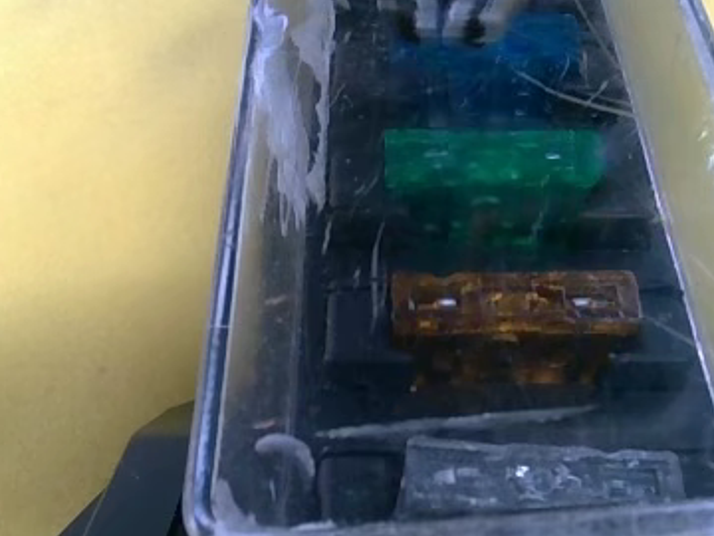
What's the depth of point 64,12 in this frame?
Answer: 14.7 centimeters.
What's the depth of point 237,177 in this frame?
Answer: 7.3 centimeters.
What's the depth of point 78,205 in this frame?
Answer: 11.7 centimeters.
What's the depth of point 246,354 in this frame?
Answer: 6.2 centimeters.
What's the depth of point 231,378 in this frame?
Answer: 5.9 centimeters.
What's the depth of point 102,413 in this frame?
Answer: 9.6 centimeters.
